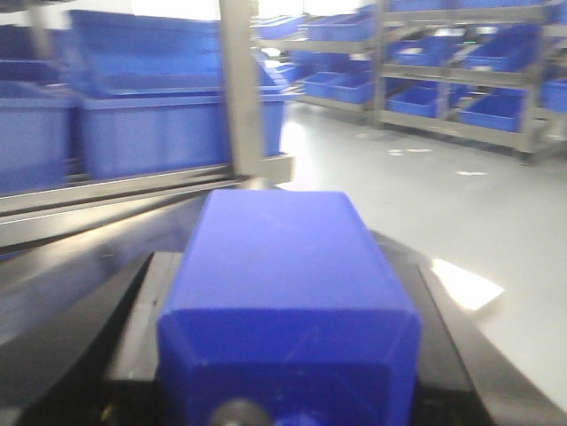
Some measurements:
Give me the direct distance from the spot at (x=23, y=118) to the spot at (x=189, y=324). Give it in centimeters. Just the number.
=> 81.1
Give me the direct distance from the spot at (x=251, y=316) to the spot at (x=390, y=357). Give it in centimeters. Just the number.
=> 2.1
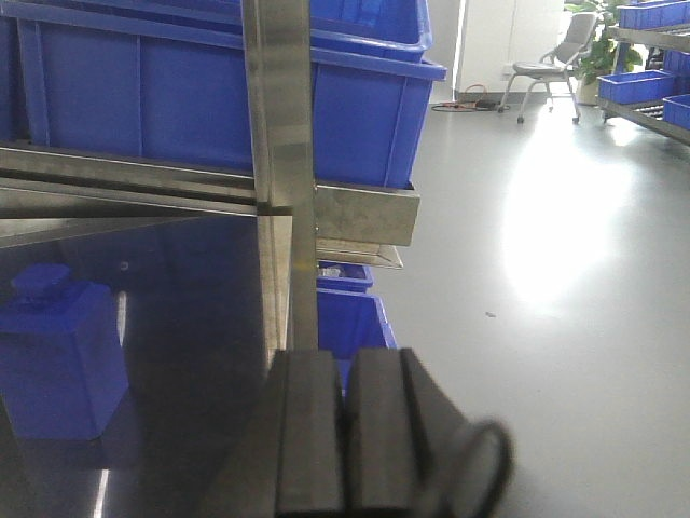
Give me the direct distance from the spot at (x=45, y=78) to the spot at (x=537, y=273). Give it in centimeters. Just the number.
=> 186.5
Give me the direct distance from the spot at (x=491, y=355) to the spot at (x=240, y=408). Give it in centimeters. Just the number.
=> 142.4
